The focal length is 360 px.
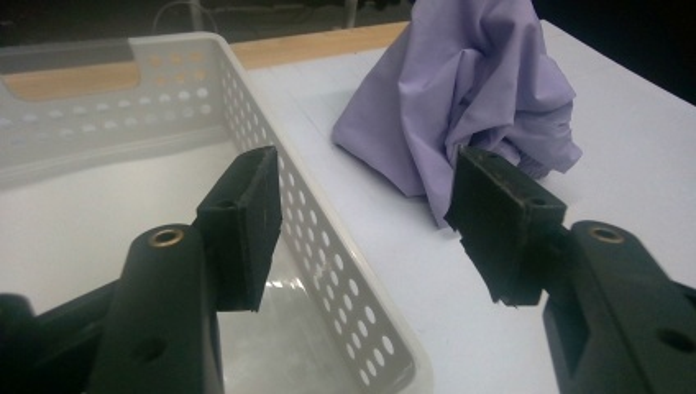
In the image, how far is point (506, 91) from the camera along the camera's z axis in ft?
0.837

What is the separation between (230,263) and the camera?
8.0 centimetres

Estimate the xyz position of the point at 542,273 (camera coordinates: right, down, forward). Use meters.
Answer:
(0.045, 0.017, 0.082)

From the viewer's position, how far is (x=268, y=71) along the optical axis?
40.7 centimetres

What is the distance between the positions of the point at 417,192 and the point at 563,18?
70.6 cm

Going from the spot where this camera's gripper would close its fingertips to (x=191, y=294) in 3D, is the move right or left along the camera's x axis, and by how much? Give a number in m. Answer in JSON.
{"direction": "left", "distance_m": 0.031}

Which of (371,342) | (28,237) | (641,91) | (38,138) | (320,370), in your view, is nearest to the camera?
(371,342)

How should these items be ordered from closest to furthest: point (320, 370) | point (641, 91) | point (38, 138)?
1. point (320, 370)
2. point (38, 138)
3. point (641, 91)

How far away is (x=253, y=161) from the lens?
9.9 centimetres

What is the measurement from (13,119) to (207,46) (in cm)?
14.3

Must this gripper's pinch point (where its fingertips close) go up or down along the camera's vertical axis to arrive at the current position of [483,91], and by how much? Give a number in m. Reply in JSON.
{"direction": "up", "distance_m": 0.075}

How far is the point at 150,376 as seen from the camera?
0.047m

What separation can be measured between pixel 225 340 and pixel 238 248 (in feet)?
0.527

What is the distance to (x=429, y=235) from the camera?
282mm

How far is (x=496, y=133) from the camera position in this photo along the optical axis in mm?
275

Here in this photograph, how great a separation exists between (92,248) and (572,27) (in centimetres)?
90.7

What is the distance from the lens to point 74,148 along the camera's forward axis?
0.918 ft

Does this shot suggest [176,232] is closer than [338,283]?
Yes

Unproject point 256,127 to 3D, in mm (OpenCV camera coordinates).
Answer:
(-62, -48, 242)

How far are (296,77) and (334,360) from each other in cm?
30.7

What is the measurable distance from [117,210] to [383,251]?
0.197 metres

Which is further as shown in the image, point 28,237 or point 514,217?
point 28,237

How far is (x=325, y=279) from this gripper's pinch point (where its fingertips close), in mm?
109

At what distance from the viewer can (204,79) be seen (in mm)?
294

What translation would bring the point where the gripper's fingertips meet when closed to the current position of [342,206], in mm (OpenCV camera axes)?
(-10, 12, 181)

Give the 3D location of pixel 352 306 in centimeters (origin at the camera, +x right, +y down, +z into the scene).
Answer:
(0.2, 5.4, 17.8)

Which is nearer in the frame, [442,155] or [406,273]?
[406,273]
